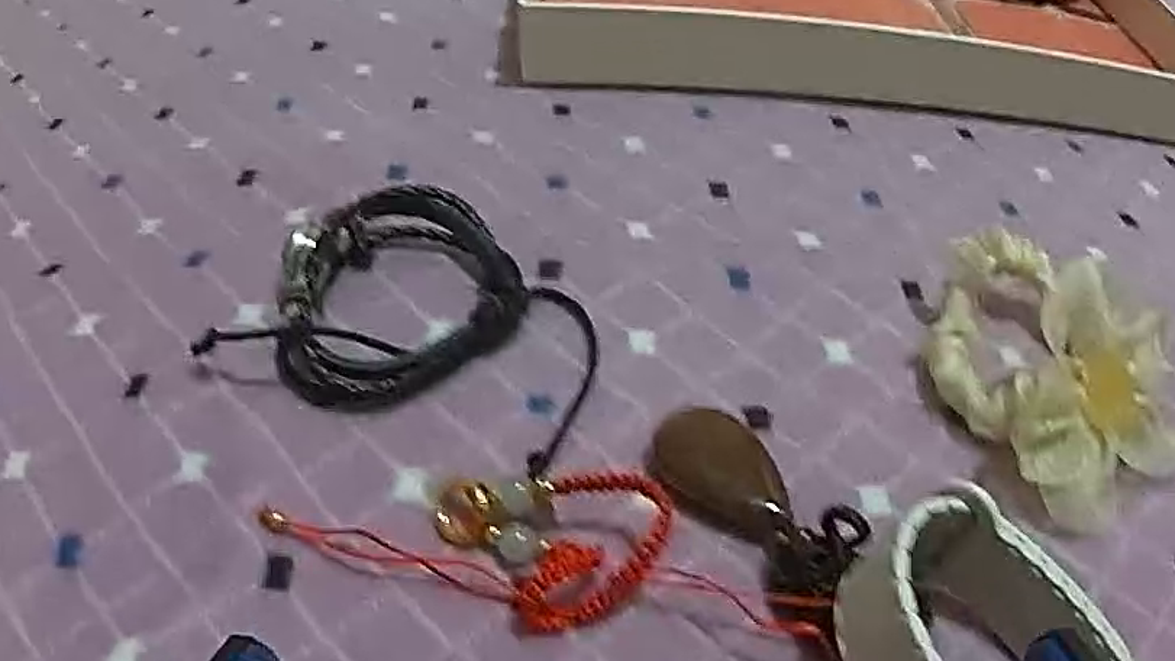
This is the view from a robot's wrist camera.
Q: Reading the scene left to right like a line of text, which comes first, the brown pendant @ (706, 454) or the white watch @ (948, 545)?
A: The brown pendant
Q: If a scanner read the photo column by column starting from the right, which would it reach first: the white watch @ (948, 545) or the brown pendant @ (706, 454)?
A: The white watch
